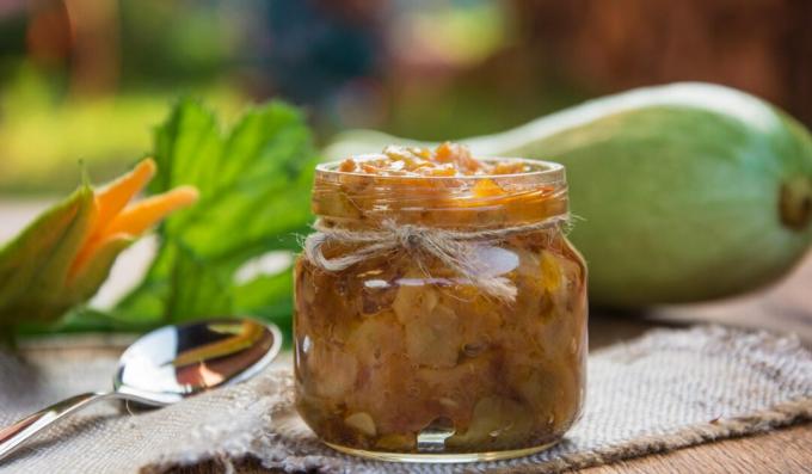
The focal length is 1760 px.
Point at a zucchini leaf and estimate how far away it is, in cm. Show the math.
Position in the image: (225, 214)
Edges: (186, 319), (272, 102)
Size in the image = sqrt((272 - 186)^2 + (319 - 102)^2) = 233 px
Physical size: about 8.6 cm
Depth = focal length * physical size / size in the image = 1760 * 8.6 / 233 = 65.0 cm
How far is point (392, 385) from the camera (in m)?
0.472
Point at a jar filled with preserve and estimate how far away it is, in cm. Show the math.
Position in the image: (440, 308)
Edges: (437, 148), (444, 459)
Size in the image = sqrt((444 - 437)^2 + (459 - 148)^2) = 311 px
Physical size: about 8.4 cm
Depth = focal length * physical size / size in the image = 1760 * 8.4 / 311 = 47.5 cm
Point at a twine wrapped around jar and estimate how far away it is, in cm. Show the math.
Position in the image: (425, 242)
Edges: (303, 245), (566, 223)
Size in the image = sqrt((566 - 303)^2 + (245 - 223)^2) = 264 px
Physical size: about 7.1 cm
Depth = focal length * physical size / size in the image = 1760 * 7.1 / 264 = 47.3 cm
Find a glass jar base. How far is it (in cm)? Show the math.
Position in the image: (443, 457)
Edges: (328, 445), (558, 441)
Size in the image = sqrt((558 - 328)^2 + (445 - 441)^2) = 230 px
Physical size: about 6.2 cm
Depth = focal length * physical size / size in the image = 1760 * 6.2 / 230 = 47.4 cm
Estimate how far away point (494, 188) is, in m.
0.483
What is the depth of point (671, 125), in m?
0.704
